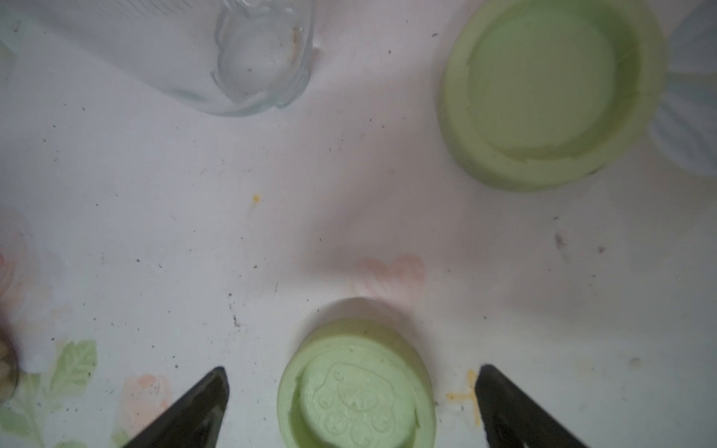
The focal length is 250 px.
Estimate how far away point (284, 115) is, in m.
0.139
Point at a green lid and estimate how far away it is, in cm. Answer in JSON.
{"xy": [354, 398], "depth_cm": 13.4}
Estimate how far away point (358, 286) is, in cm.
13.6
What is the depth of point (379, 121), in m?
0.130
